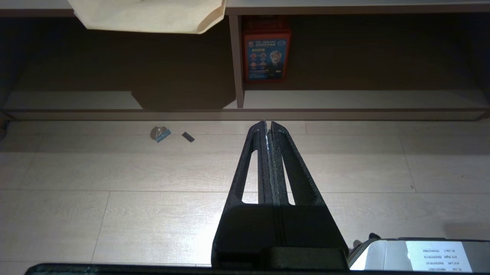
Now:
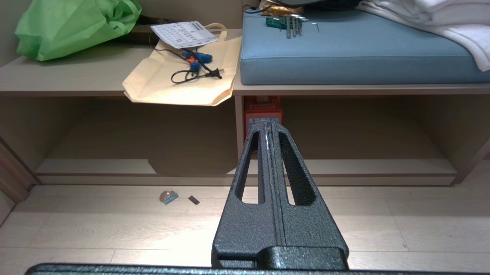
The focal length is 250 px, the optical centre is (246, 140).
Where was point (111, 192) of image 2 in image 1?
[96, 129]
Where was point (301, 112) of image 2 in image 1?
[313, 26]
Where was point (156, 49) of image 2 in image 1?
out of view
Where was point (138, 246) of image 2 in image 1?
[133, 188]
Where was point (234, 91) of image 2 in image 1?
[227, 9]
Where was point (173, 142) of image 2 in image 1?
[159, 68]
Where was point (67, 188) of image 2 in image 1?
[46, 125]
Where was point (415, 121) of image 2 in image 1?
[452, 39]
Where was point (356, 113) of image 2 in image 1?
[381, 28]
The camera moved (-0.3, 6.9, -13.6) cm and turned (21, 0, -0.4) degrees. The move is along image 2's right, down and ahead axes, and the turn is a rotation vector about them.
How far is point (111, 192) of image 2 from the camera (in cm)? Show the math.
Same point in image 1: (96, 129)
Lens distortion: small
With the camera's turn undone = (96, 129) rotated by (-21, 0, 0.4) degrees = (88, 222)
Shift in y = 222 - 192 = 30 px
Pixels from centre = 222 - 140 = 82 px
Depth = (focal length * move down - pixels from centre * move ahead) / shift = (250 * 6.9 - 82 * (-13.6)) / 30 = (1725 - (-1115.2)) / 30 = 2840.2 / 30 = 94.7 cm
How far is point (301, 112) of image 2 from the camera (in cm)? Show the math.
Same point in image 1: (313, 26)
Lens distortion: small
With the camera's turn undone = (313, 26) rotated by (-21, 0, 0.4) degrees = (308, 125)
Shift in y = 125 - 112 = 13 px
Pixels from centre = 125 - 140 = -15 px
Depth = (focal length * move down - pixels from centre * move ahead) / shift = (250 * 6.9 - (-15) * (-13.6)) / 13 = (1725 - 204) / 13 = 1521 / 13 = 117.0 cm
